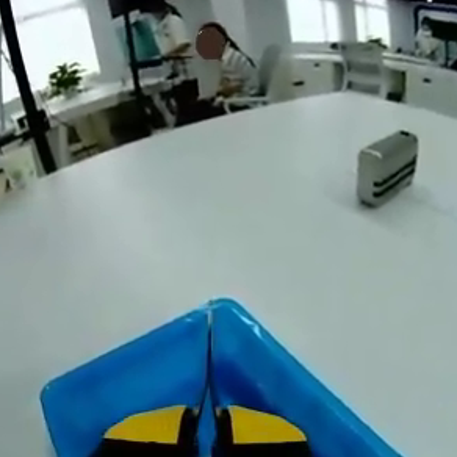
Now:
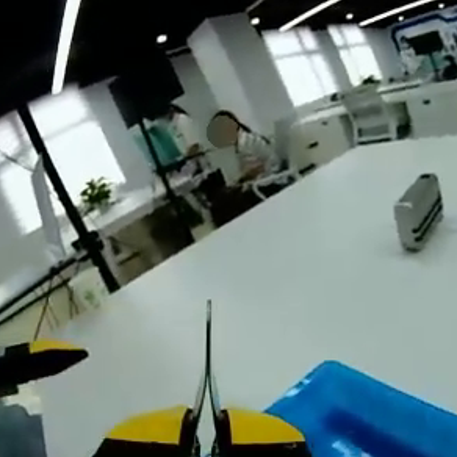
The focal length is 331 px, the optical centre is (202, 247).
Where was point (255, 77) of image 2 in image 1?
[261, 2]
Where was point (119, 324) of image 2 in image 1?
[39, 211]
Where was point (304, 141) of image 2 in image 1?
[290, 77]
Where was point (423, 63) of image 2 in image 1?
[437, 48]
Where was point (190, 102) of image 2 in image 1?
[185, 6]
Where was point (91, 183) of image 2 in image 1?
[62, 67]
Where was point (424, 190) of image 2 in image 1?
[400, 146]
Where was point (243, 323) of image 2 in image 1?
[159, 232]
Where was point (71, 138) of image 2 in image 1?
[54, 20]
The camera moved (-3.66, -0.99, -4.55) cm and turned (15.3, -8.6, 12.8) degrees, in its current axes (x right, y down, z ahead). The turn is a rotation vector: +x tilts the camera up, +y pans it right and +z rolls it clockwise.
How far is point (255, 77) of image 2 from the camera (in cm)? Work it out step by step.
Same point in image 1: (261, 2)
Lens distortion: too large to triangulate
Depth by eye ≈ 368.9 cm
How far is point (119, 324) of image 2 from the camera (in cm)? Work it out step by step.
Same point in image 1: (39, 211)
Lens distortion: too large to triangulate
Depth by eye ≈ 56.1 cm
